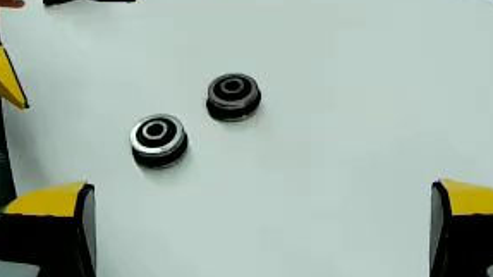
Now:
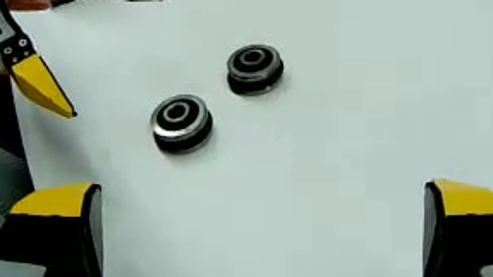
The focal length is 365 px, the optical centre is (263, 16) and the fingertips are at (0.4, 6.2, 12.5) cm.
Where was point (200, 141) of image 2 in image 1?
[175, 159]
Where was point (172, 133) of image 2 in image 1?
[149, 149]
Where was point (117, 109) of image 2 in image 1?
[95, 117]
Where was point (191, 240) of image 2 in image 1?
[160, 251]
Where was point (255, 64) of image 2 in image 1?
[234, 93]
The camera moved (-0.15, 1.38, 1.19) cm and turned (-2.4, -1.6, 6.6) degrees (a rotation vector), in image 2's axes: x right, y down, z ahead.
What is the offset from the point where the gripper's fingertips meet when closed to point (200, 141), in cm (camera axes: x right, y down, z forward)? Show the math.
Same point in image 1: (175, 159)
Lens distortion: too large to triangulate
Depth by eye ~ 23.2 cm
Right of the camera ~ -4.2 cm
Down from the camera ~ 8.3 cm
From the fingertips = (right, down, depth) - fingertips = (-4.2, 8.3, 23.2) - (0.4, 6.2, 12.5) = (-4.6, 2.1, 10.7) cm
Between the fingers? no
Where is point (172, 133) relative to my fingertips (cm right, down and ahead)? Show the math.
Same point in image 1: (149, 149)
Lens distortion: too large to triangulate
Depth by eye ~ 22.6 cm
Right of the camera ~ -5.9 cm
Down from the camera ~ 7.6 cm
From the fingertips = (right, down, depth) - fingertips = (-5.9, 7.6, 22.6) - (0.4, 6.2, 12.5) = (-6.3, 1.4, 10.1) cm
Between the fingers? no
